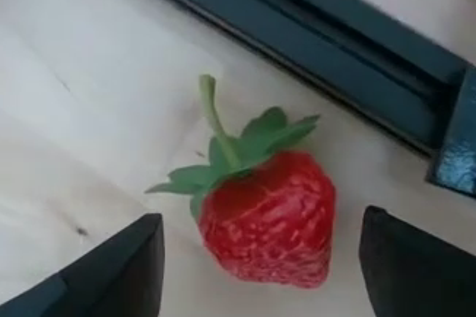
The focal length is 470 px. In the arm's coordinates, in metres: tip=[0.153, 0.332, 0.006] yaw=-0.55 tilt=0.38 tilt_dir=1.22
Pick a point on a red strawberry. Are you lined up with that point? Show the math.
Red strawberry: pixel (270, 216)
Where the gripper would land: (258, 231)
Error right in the image ≈ 0.003 m
Error up in the image ≈ 0.005 m
Image right, in the arm's axes = (cos(yaw), sin(yaw)) = (cos(-0.55), sin(-0.55)) = (0.853, -0.523)
Image up, in the arm's axes = (-sin(yaw), cos(yaw)) = (0.523, 0.853)
Move = error right × image right + error up × image up = 0.003 × (0.853, -0.523) + 0.005 × (0.523, 0.853) = (0.005, 0.003) m
Goal = tip + move = (0.153, 0.332) + (0.005, 0.003) = (0.158, 0.335) m
Distance to move = √(0.005² + 0.003²) = 0.006 m
Lined up (within 0.02 m)? 0.006 < 0.02, so yes
